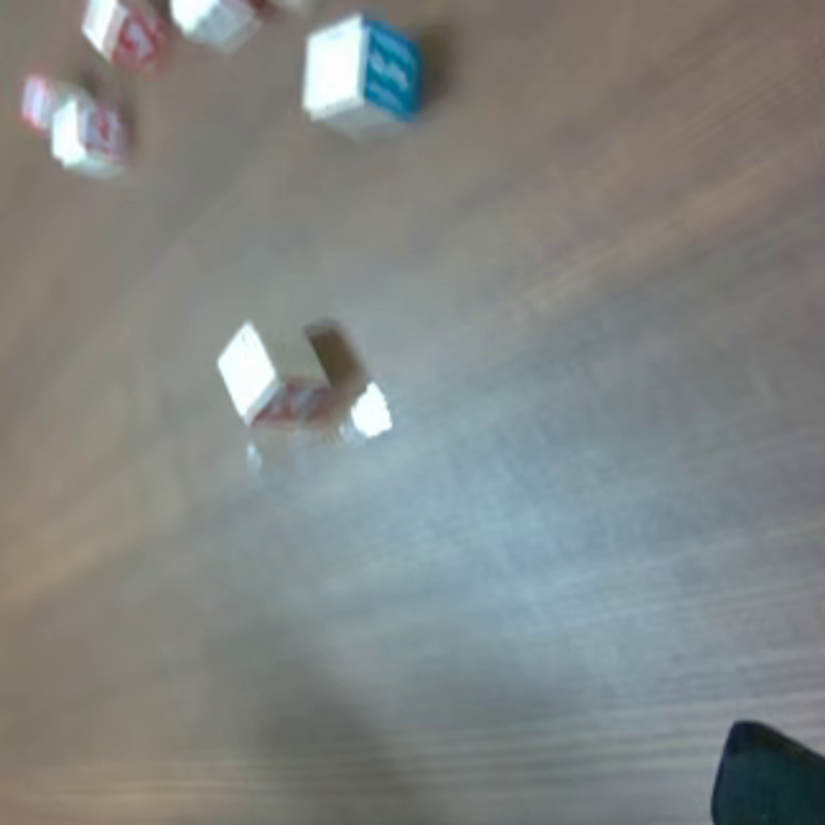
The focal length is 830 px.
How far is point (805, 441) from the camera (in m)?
0.21
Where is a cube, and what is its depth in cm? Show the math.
Position in the image: (362, 72)
Edge pixels: (306, 76), (418, 76)
Apparent size = 418 - 306 = 112 px
Physical size ≈ 4.3 cm
Depth = focal length × physical size / apparent size = 830 × 4.3 / 112 = 31.9 cm
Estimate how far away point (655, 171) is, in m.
0.24
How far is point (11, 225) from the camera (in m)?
0.63
